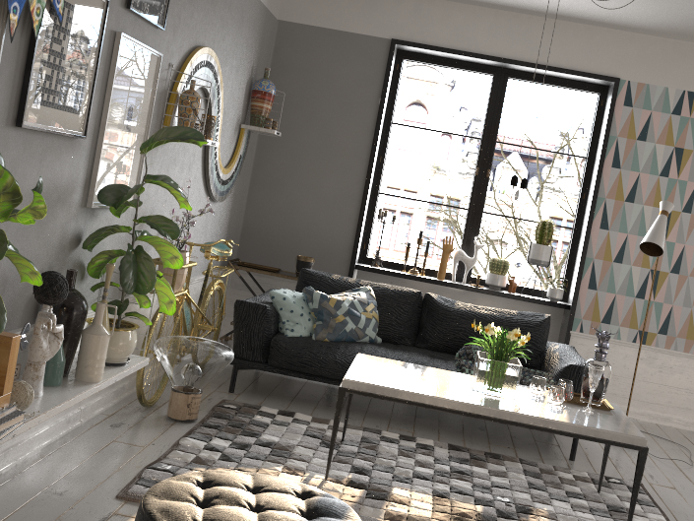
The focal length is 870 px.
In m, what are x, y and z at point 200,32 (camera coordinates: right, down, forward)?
(-0.86, -1.34, 5.11)

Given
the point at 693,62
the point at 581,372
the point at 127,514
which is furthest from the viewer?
the point at 693,62

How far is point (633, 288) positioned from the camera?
6.82 meters

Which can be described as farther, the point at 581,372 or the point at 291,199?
the point at 291,199

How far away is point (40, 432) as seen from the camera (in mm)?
3971

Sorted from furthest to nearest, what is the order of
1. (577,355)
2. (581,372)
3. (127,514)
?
(577,355), (581,372), (127,514)

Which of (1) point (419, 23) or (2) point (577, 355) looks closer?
(2) point (577, 355)

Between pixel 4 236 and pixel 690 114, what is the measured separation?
18.8ft

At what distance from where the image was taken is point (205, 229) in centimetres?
609

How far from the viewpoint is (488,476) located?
4683 mm

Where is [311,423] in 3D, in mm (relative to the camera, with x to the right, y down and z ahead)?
(-205, 948, 5151)

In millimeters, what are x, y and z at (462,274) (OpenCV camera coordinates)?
(952, 113, 7163)

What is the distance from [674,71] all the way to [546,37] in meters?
1.03

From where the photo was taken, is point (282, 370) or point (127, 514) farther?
point (282, 370)

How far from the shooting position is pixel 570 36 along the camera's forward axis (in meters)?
6.75

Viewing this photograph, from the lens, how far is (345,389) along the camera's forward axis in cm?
411

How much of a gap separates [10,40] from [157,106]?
5.22 feet

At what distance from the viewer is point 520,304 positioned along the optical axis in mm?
7207

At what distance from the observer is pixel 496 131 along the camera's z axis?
23.1 ft

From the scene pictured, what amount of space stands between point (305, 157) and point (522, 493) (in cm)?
350

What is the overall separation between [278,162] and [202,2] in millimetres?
2165

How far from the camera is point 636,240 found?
6.79 m

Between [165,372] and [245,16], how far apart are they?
2.65 m
